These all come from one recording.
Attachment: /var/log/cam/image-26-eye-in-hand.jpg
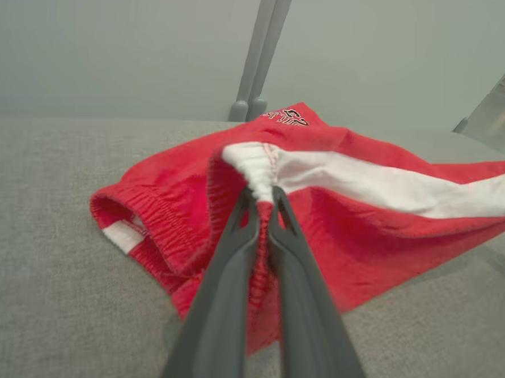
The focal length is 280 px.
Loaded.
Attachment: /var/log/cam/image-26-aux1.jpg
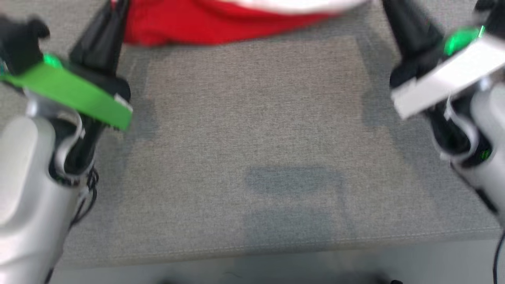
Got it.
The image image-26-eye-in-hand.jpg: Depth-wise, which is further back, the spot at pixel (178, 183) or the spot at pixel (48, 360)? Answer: spot at pixel (178, 183)
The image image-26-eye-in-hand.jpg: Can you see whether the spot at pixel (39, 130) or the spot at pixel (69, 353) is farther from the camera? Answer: spot at pixel (39, 130)
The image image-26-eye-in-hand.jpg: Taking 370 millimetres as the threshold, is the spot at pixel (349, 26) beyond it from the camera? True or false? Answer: true
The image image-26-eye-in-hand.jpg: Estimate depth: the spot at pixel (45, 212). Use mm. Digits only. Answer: 165
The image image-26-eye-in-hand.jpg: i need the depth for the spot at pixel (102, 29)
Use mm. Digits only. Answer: 411
